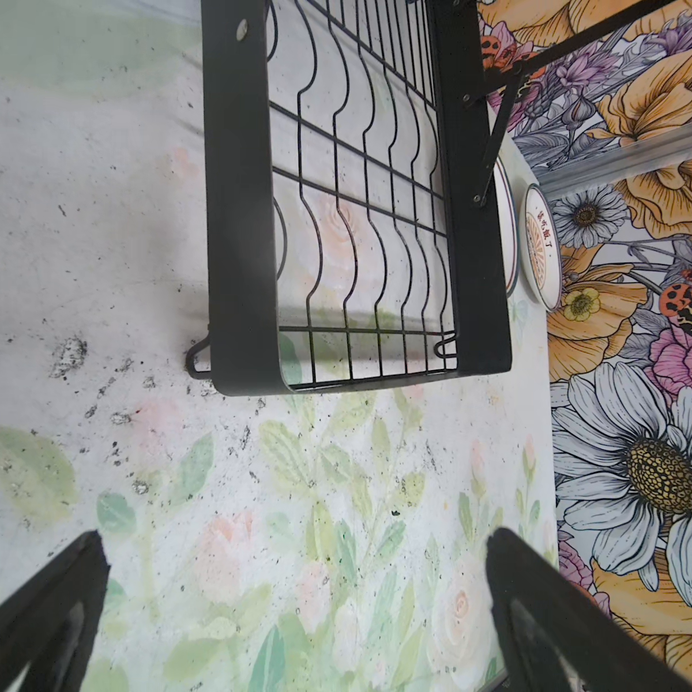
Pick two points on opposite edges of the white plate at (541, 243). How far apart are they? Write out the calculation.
Real size ≈ 19.4 cm
Opposite edges: (534, 184), (546, 306)
Size in the image = √((546 − 534)² + (306 − 184)²) = 123 px
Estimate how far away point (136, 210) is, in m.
0.19
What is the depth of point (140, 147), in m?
0.20
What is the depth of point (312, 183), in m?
0.26
